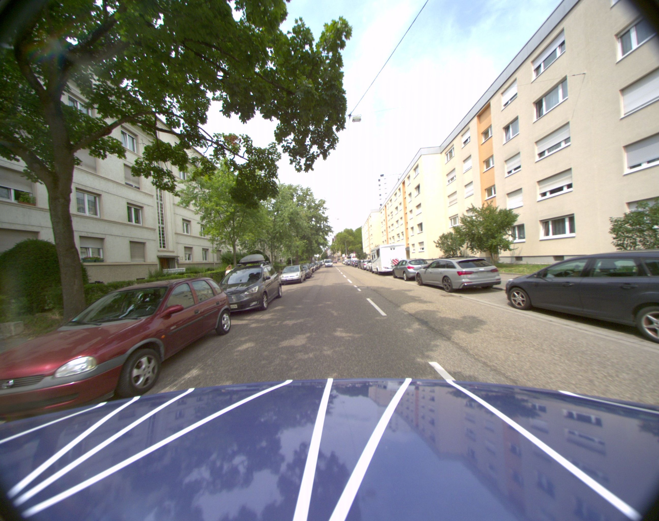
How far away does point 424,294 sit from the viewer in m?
10.5

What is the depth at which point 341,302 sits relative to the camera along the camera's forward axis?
9.23m

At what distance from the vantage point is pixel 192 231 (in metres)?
26.5

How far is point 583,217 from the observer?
1337cm

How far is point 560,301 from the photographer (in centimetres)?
510

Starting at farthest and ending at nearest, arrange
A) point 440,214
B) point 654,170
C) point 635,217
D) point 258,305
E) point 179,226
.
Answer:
point 440,214
point 179,226
point 654,170
point 635,217
point 258,305

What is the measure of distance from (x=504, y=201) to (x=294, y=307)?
20778 mm

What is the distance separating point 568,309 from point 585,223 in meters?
13.1

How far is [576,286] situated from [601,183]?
1266cm

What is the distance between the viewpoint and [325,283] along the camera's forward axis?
1724cm

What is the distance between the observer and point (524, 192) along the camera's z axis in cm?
1751

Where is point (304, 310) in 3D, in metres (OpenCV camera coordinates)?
(-0.90, 1.64, 7.98)

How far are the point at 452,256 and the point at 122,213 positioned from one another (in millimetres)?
30806

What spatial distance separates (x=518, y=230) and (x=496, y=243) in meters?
5.11

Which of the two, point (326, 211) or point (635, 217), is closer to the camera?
point (635, 217)

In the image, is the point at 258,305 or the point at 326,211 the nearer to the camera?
the point at 258,305

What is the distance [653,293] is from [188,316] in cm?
771

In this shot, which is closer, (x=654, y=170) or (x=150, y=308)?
(x=150, y=308)

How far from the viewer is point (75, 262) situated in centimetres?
665

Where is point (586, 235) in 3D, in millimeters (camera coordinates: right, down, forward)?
(14621, -1581, 13243)

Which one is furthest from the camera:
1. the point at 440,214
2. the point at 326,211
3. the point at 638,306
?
the point at 326,211

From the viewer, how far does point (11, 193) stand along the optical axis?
11.6 m

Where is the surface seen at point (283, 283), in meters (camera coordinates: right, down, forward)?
(-3.62, 1.51, 17.60)
